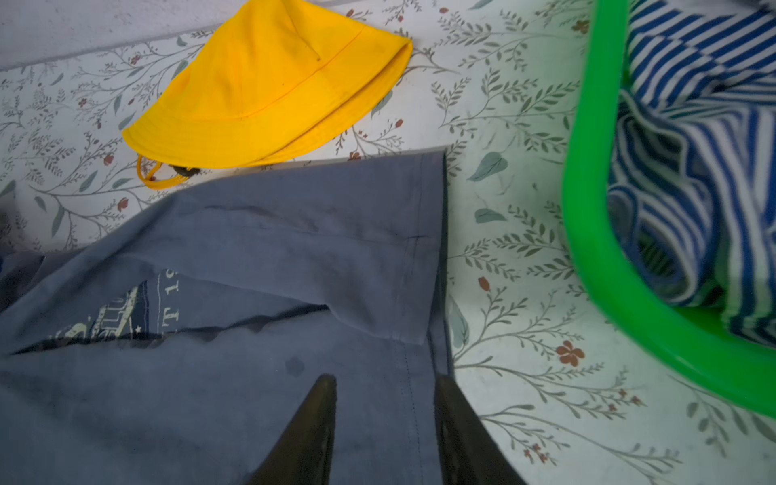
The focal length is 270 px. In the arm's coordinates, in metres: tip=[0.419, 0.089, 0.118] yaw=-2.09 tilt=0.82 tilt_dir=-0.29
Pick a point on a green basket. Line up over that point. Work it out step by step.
Green basket: at (685, 337)
Spot straight below the gripper: (419, 366)
Offset right in the image ≈ 0.094 m
Offset up in the image ≈ 0.018 m
Image right, in the arm's axes = (cos(yaw), sin(yaw)) = (cos(-2.09), sin(-2.09)) = (-0.496, -0.868)
Image up, in the arm's axes = (-sin(yaw), cos(yaw)) = (0.868, -0.496)
Move = offset right * image right + offset up * image up = 0.094 * (-0.496, -0.868) + 0.018 * (0.868, -0.496) = (-0.031, -0.091) m
New position = tip + move = (0.419, 0.089) + (-0.031, -0.091) = (0.388, -0.002) m
Distance to move = sqrt((-0.031)^2 + (-0.091)^2) = 0.096 m
Lined up to begin with (within 0.02 m)? 0.096 >= 0.02, so no
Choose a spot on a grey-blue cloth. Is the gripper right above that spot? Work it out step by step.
Grey-blue cloth: at (171, 336)
Spot straight below the gripper: (419, 366)
Offset right in the image ≈ -0.213 m
Offset up in the image ≈ 0.016 m
Image right, in the arm's axes = (cos(yaw), sin(yaw)) = (cos(-2.09), sin(-2.09)) = (-0.496, -0.868)
Image up, in the arm's axes = (-sin(yaw), cos(yaw)) = (0.868, -0.496)
Move = offset right * image right + offset up * image up = -0.213 * (-0.496, -0.868) + 0.016 * (0.868, -0.496) = (0.120, 0.177) m
New position = tip + move = (0.419, 0.089) + (0.120, 0.177) = (0.539, 0.266) m
Distance to move = sqrt(0.120^2 + 0.177^2) = 0.214 m
Lined up (within 0.02 m)? 0.214 >= 0.02, so no
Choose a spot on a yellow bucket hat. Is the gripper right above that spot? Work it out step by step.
Yellow bucket hat: at (292, 69)
Spot straight below the gripper: (419, 366)
Offset right in the image ≈ -0.113 m
Offset up in the image ≈ 0.249 m
Image right, in the arm's axes = (cos(yaw), sin(yaw)) = (cos(-2.09), sin(-2.09)) = (-0.496, -0.868)
Image up, in the arm's axes = (-sin(yaw), cos(yaw)) = (0.868, -0.496)
Move = offset right * image right + offset up * image up = -0.113 * (-0.496, -0.868) + 0.249 * (0.868, -0.496) = (0.272, -0.025) m
New position = tip + move = (0.419, 0.089) + (0.272, -0.025) = (0.691, 0.064) m
Distance to move = sqrt(0.272^2 + (-0.025)^2) = 0.273 m
Lined up (within 0.02 m)? 0.273 >= 0.02, so no
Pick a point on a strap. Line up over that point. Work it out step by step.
Strap: at (154, 184)
Spot straight below the gripper: (419, 366)
Offset right in the image ≈ -0.288 m
Offset up in the image ≈ 0.165 m
Image right, in the arm's axes = (cos(yaw), sin(yaw)) = (cos(-2.09), sin(-2.09)) = (-0.496, -0.868)
Image up, in the arm's axes = (-sin(yaw), cos(yaw)) = (0.868, -0.496)
Move = offset right * image right + offset up * image up = -0.288 * (-0.496, -0.868) + 0.165 * (0.868, -0.496) = (0.286, 0.168) m
New position = tip + move = (0.419, 0.089) + (0.286, 0.168) = (0.705, 0.257) m
Distance to move = sqrt(0.286^2 + 0.168^2) = 0.332 m
Lined up to begin with (within 0.02 m)? 0.332 >= 0.02, so no
